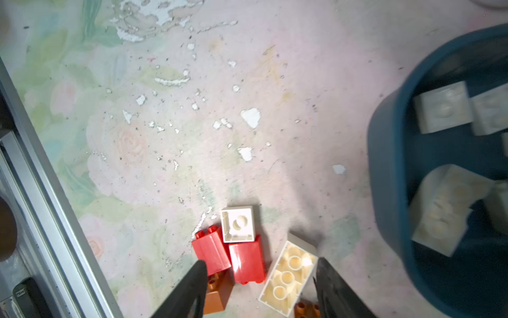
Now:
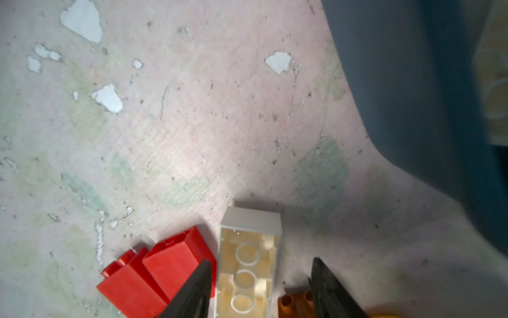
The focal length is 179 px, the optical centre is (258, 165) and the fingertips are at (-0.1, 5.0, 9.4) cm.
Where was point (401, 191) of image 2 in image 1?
[388, 260]
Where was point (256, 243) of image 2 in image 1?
[302, 258]
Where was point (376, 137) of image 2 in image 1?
[379, 224]
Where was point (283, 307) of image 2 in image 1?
[298, 308]
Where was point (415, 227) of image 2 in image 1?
[392, 286]
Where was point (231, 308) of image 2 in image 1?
[273, 293]
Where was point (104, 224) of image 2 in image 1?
[208, 215]
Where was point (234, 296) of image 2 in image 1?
[277, 286]
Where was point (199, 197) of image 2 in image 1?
[270, 220]
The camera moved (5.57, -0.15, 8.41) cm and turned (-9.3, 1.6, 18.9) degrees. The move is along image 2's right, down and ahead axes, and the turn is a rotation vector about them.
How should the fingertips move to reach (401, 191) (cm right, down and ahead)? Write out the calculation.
Same point in image 1: (388, 260)
Lens distortion: small, but non-square pixels can throw off triangulation
Depth ≈ 10.3 cm
Right of the camera = (x − centre x) × depth / focal length = (401 − 258) × 10.3 / 179 = 8.2 cm
Down from the camera = (y − centre y) × depth / focal length = (191 − 165) × 10.3 / 179 = 1.5 cm
From the fingertips = (right, down, depth) − fingertips = (8.2, 1.5, 10.3) − (-0.1, 5.0, 9.4) = (8.3, -3.5, 0.9) cm
Between the fingers? no
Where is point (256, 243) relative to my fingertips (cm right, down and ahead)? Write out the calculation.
Same point in image 1: (302, 258)
Lens distortion: small, but non-square pixels can throw off triangulation
Depth ≈ 9.3 cm
Right of the camera ≈ -0.1 cm
Down from the camera ≈ 3.7 cm
From the fingertips = (right, down, depth) − fingertips = (-0.1, 3.7, 9.3) − (-0.1, 5.0, 9.4) = (0.0, -1.3, -0.1) cm
Between the fingers? maybe
